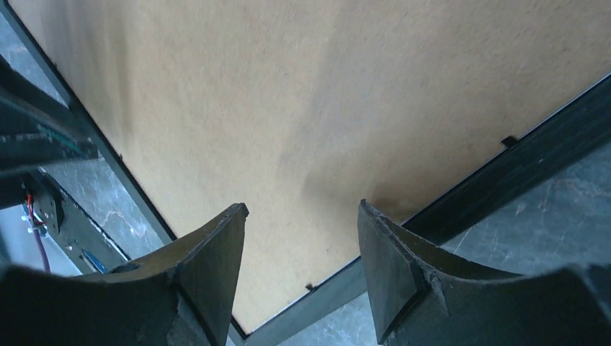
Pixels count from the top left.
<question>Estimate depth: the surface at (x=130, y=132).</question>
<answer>That's 26.7 centimeters.</answer>
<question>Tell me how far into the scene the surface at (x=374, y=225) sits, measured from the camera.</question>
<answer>11.3 centimeters, roughly.</answer>
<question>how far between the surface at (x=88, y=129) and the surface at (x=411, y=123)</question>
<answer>Looks like 30.7 centimeters.</answer>
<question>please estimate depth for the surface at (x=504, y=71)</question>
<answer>Close to 11.7 centimeters.</answer>
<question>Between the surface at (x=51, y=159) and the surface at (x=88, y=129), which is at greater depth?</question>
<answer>the surface at (x=88, y=129)</answer>
